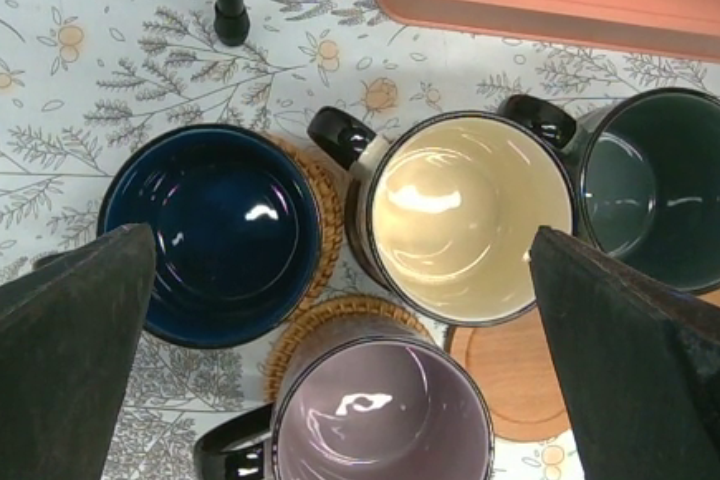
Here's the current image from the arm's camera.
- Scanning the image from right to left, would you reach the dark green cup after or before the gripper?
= before
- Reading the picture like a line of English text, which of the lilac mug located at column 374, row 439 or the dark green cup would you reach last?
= the dark green cup
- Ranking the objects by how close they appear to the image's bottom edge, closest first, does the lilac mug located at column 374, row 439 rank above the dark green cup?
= yes
